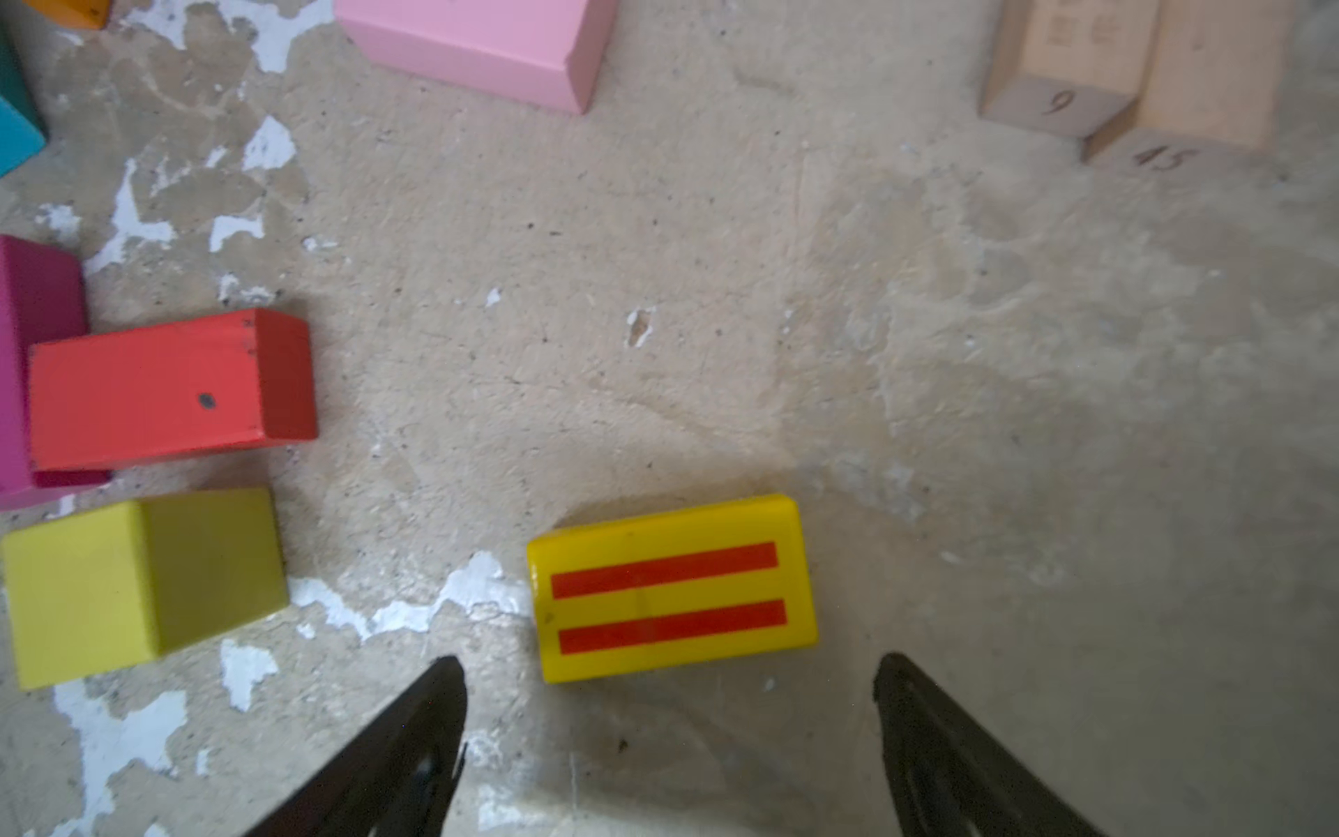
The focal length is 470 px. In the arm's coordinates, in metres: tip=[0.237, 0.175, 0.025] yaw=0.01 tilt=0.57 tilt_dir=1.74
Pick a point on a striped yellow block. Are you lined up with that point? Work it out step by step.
Striped yellow block: pixel (670, 588)
Where the gripper would land: (664, 679)
Error right in the picture: about 0.002 m
Error up in the picture: about 0.017 m
Picture right, in the arm's axes = (cos(yaw), sin(yaw)) = (cos(0.01), sin(0.01)) = (1.000, 0.010)
Picture up, in the arm's axes = (-sin(yaw), cos(yaw)) = (-0.010, 1.000)
Move = error right * picture right + error up * picture up = 0.002 * (1.000, 0.010) + 0.017 * (-0.010, 1.000) = (0.002, 0.017) m
Target = tip + move = (0.237, 0.175) + (0.002, 0.017) = (0.239, 0.192) m
Distance to move = sqrt(0.002^2 + 0.017^2) = 0.017 m
Lined up (within 0.02 m)? 0.017 < 0.02, so yes
